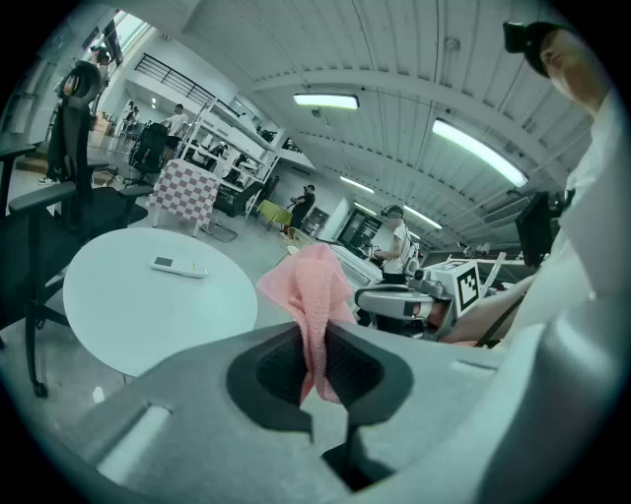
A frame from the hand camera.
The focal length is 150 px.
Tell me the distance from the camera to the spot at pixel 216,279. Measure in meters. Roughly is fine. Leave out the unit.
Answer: 0.4
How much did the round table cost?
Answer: The photo can't tell me what the table cost.
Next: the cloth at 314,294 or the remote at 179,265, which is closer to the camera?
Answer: cloth
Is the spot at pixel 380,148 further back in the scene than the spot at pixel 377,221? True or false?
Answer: false
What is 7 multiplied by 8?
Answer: It's 56
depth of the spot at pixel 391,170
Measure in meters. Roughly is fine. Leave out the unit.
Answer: 3.3
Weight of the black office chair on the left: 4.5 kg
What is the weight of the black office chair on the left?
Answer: The black office chair on the left weighs 4.5 kg.
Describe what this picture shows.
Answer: A gripper holds a pink cloth near a round white table in a large, bright workspace with several people, chairs and shelves in the background.
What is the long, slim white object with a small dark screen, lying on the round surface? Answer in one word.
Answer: Remote
